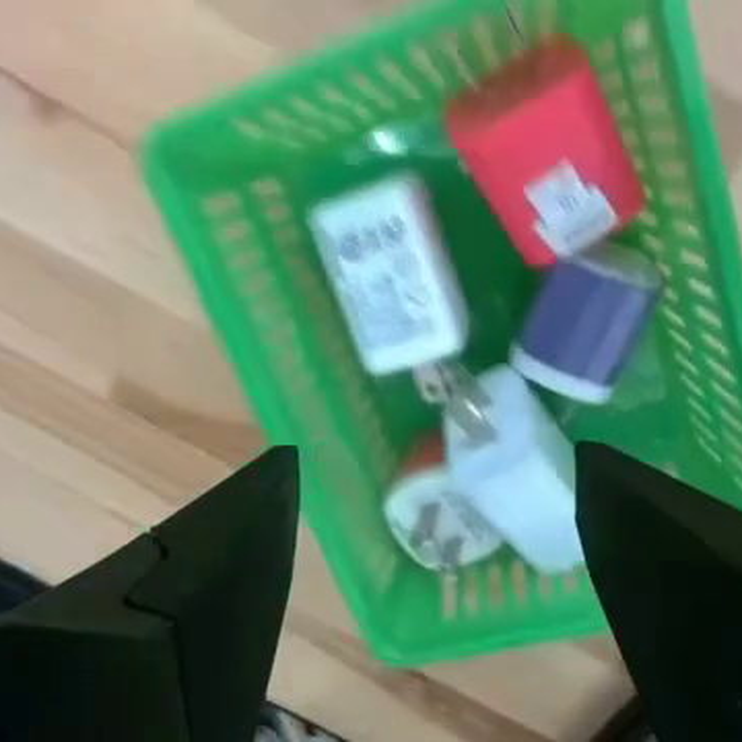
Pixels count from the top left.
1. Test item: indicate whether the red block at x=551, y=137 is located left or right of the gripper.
right
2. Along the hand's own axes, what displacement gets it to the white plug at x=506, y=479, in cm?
2.0 cm to the right, 3.4 cm down, 5.9 cm forward
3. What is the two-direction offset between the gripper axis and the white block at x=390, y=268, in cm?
1.0 cm to the left, 2.0 cm up
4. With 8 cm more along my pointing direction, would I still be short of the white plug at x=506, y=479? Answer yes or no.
no
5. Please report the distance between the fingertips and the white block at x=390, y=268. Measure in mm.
70 mm
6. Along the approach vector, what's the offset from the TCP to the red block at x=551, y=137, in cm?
5.6 cm
